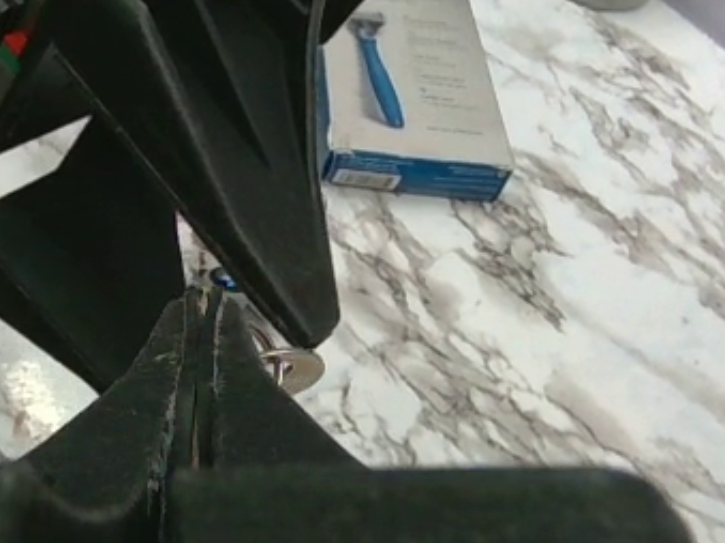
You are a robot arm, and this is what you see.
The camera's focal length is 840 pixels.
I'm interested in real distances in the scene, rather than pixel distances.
est. distance the spot at (516, 236) to the spot at (131, 28): 40.3 cm
which nearer the spot at (131, 28) vs the spot at (379, 225): the spot at (131, 28)
nearer to lens (the spot at (448, 80) / the spot at (651, 424)): the spot at (651, 424)
the spot at (516, 236) depth: 53.0 cm
the spot at (347, 298) distance from viewpoint: 46.9 cm
camera range to the spot at (546, 210): 54.9 cm
straight-line distance the spot at (448, 80) to the spot at (546, 210): 10.4 cm
